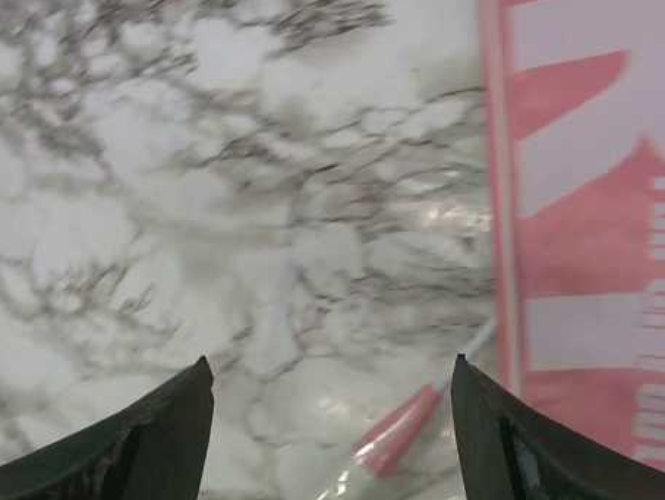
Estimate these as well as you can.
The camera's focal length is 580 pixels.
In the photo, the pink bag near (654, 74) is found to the right of the gripper.
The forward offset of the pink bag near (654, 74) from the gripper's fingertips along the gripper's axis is eleven centimetres.
